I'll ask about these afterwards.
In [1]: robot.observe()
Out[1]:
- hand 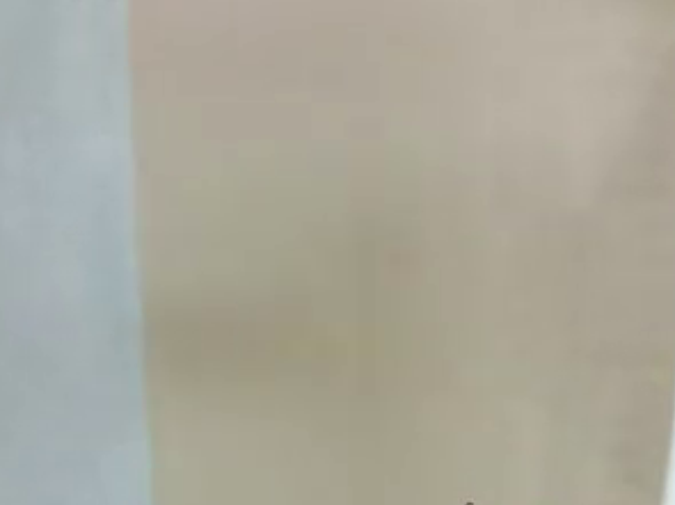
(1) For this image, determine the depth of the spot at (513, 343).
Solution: 0.302 m
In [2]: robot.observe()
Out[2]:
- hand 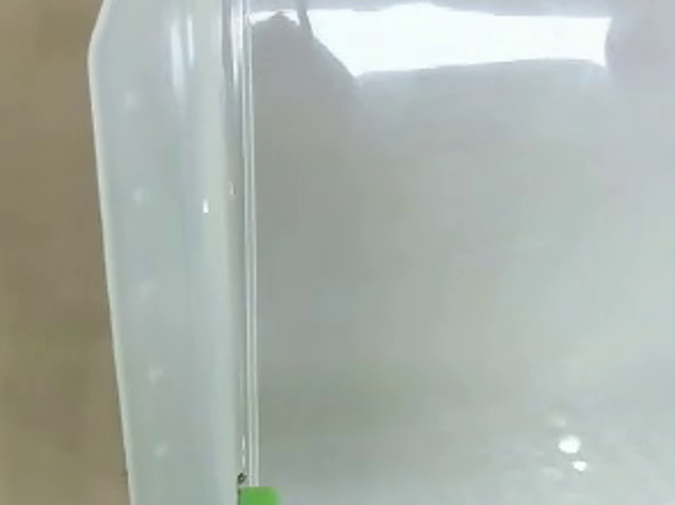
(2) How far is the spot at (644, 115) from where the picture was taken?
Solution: 0.170 m
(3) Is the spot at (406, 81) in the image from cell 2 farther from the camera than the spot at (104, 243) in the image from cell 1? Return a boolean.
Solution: false
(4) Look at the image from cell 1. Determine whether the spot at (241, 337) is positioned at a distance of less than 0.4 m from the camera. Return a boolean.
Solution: true
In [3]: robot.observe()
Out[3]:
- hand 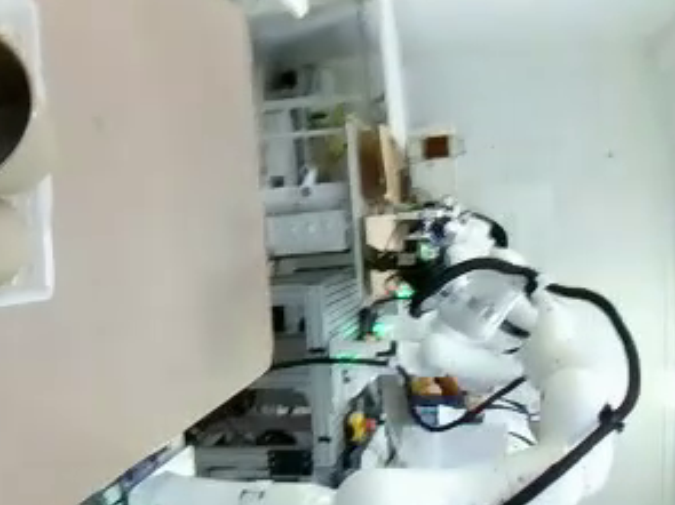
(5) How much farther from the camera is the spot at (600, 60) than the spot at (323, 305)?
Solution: 1.874 m
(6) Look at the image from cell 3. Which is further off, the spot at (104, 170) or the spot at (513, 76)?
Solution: the spot at (513, 76)
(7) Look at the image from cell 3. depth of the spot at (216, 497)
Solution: 1.167 m
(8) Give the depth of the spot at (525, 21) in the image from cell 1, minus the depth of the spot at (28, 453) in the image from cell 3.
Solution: -0.326 m
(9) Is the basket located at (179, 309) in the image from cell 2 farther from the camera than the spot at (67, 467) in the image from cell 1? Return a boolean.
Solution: false
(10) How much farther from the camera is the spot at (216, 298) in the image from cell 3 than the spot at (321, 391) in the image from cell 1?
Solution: 0.730 m
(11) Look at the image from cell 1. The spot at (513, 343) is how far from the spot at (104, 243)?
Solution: 0.998 m
